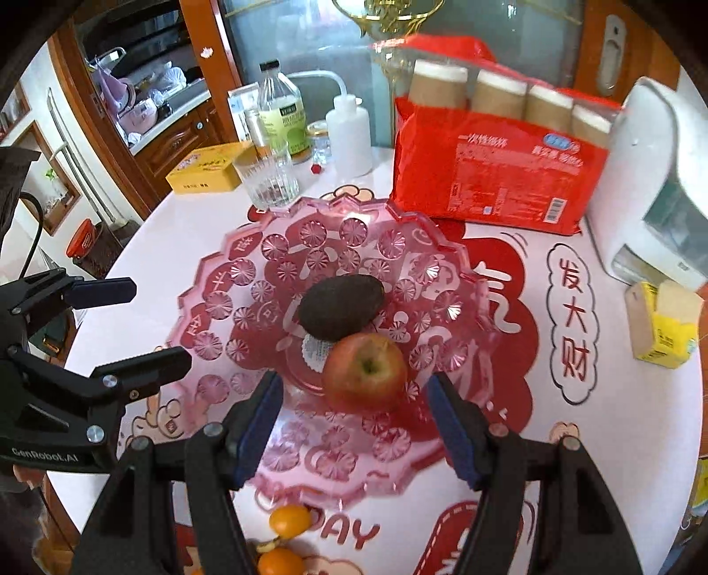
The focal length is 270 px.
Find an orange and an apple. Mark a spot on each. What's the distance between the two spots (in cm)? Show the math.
Orange: pixel (288, 522), depth ≈ 16.0 cm
Apple: pixel (365, 372), depth ≈ 18.1 cm
Offset across the image ≈ 14.2 cm
Depth offset = 18.1 - 16.0 = 2.1 cm
Distance = √(offset across the image² + depth offset²) = √(14.2² + 2.1²) = 14.4 cm
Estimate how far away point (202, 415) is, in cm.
17.4
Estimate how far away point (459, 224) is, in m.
0.322
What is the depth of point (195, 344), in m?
0.212
